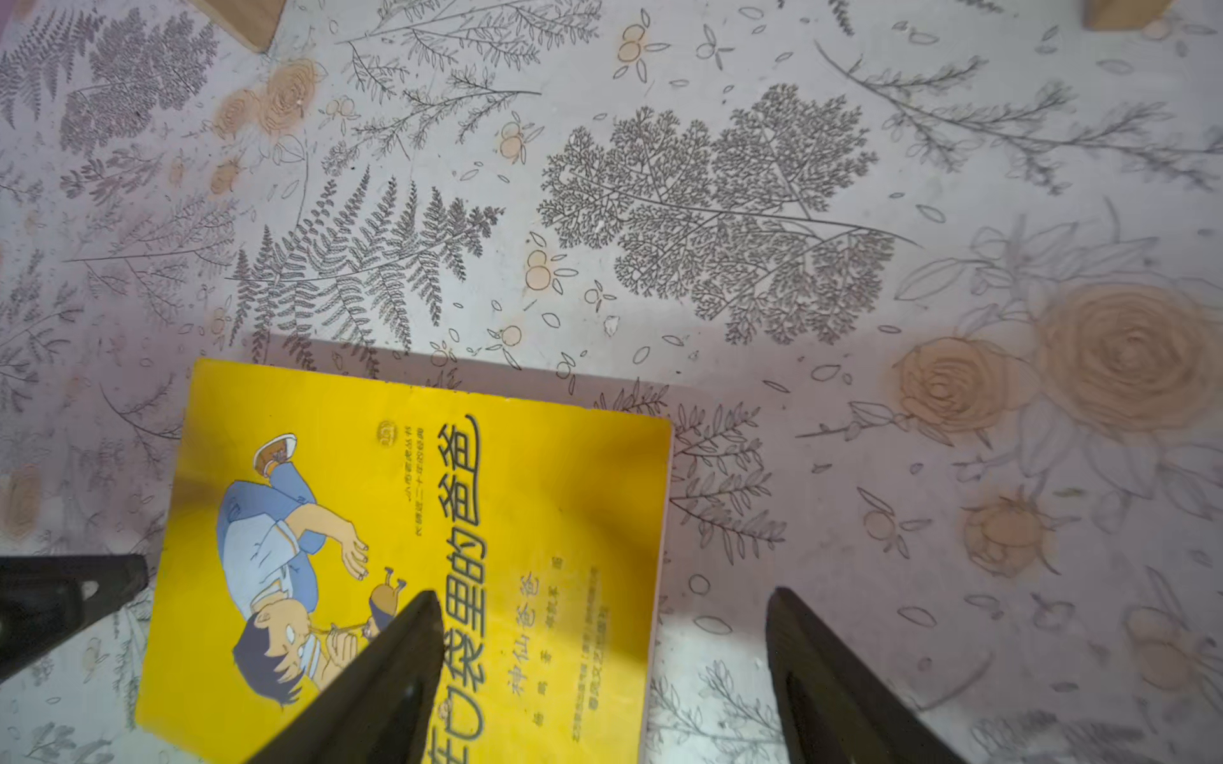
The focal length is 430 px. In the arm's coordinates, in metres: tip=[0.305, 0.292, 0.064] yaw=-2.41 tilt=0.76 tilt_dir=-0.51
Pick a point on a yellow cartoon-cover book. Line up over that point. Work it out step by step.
Yellow cartoon-cover book: at (358, 491)
Going straight down, the gripper lands at: (636, 583)
Error right in the image: about -0.106 m
Error up in the image: about 0.025 m
Image right, in the arm's axes = (cos(yaw), sin(yaw)) = (cos(-2.41), sin(-2.41)) = (-0.744, -0.668)
Image up, in the arm's axes = (-sin(yaw), cos(yaw)) = (0.668, -0.744)
Move = error right * image right + error up * image up = -0.106 * (-0.744, -0.668) + 0.025 * (0.668, -0.744) = (0.096, 0.052) m
Goal = tip + move = (0.305, 0.292) + (0.096, 0.052) = (0.401, 0.344) m
Length of the move = sqrt(0.096^2 + 0.052^2) = 0.109 m
Lined up before the move (within 0.02 m)? 0.109 >= 0.02, so no
